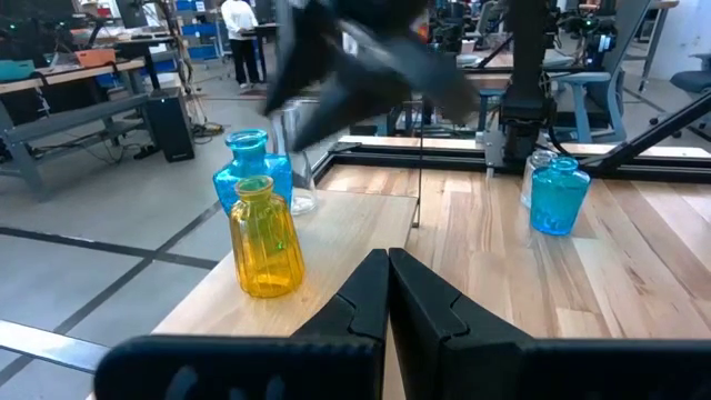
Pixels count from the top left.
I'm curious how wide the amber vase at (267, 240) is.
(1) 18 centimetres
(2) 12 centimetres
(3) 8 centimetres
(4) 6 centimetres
(4) 6 centimetres

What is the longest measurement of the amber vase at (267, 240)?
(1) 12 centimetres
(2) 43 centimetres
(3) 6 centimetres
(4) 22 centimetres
(1) 12 centimetres

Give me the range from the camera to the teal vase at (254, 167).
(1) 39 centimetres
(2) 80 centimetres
(1) 39 centimetres

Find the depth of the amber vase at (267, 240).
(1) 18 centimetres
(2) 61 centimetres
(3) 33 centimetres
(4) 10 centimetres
(3) 33 centimetres

